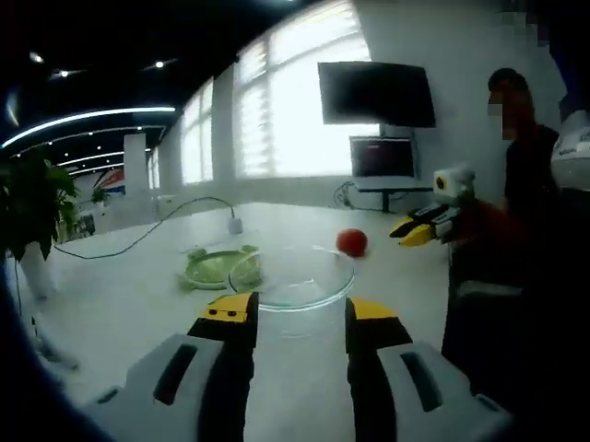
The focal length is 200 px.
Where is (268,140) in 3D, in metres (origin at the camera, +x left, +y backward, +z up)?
(0.339, -1.903, 0.767)

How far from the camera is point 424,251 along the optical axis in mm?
396

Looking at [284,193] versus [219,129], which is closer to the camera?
[284,193]

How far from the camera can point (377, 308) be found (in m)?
0.089

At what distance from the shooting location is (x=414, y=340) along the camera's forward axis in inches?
6.35

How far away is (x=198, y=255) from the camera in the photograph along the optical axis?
1.345 feet

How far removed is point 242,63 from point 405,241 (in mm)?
2916

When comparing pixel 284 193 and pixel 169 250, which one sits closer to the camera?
pixel 169 250

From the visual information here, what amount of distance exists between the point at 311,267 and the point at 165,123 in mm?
6008

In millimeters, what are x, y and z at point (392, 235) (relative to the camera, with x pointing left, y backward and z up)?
(-171, -339, -39)

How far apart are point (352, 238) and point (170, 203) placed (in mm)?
3098

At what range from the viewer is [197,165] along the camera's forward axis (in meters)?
3.123

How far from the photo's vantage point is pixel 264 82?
182.1cm

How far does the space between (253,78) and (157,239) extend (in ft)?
7.287

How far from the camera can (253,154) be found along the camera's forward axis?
82.38 inches

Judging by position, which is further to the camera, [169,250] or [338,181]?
[338,181]

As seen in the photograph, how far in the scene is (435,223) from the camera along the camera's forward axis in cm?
26.7

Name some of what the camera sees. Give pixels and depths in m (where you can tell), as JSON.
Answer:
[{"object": "person", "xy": [516, 212]}, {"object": "laptop", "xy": [380, 161], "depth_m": 0.962}, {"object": "clear glass container", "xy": [297, 276]}, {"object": "red tomato", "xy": [350, 241], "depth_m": 0.405}, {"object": "dark monitor", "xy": [376, 94], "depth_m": 0.821}, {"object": "green lid", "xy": [217, 267], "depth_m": 0.376}]
